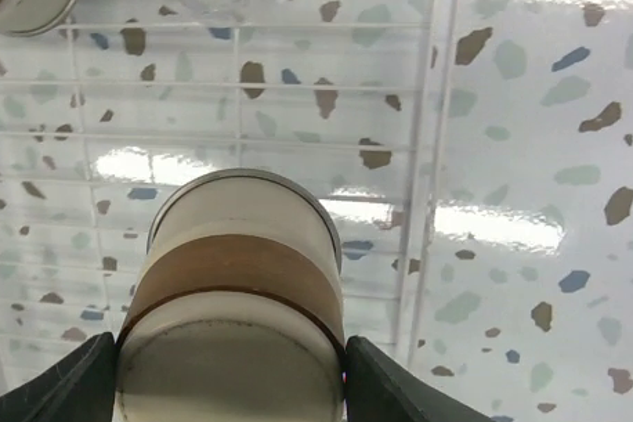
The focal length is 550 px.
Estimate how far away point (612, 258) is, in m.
0.291
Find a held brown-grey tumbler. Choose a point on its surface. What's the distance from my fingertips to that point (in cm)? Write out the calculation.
Where the fingertips would meet: pixel (231, 350), depth ≈ 14.9 cm
Held brown-grey tumbler: pixel (232, 346), depth ≈ 13.6 cm
Forward = object depth - fingertip depth = 13.6 - 14.9 = -1.3 cm
Right of the fingertips ≈ 0.1 cm
Down from the fingertips ≈ -0.3 cm
Total distance = √(forward² + right² + down²) = √((-1.3)² + 0.1² + (-0.3)²) = 1.3 cm
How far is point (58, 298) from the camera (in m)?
0.390
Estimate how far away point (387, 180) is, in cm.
30.2
